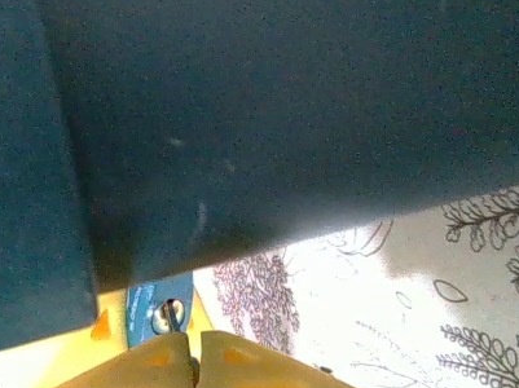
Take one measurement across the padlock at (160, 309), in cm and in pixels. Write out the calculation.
True span ≈ 1.5 cm
Edges: (126, 318), (191, 302)
Span in the image = √((191 − 126)² + (318 − 302)²) = 67 px
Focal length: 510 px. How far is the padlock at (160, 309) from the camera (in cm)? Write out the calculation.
Depth = focal length × true span ÷ span in the image = 510 × 1.5 ÷ 67 = 11.4 cm
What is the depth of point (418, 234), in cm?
9.0
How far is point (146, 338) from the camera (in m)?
0.11
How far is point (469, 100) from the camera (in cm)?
5.5
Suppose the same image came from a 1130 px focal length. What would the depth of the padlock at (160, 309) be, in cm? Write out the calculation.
Depth = focal length × true span ÷ span in the image = 1130 × 1.5 ÷ 67 = 25.3 cm
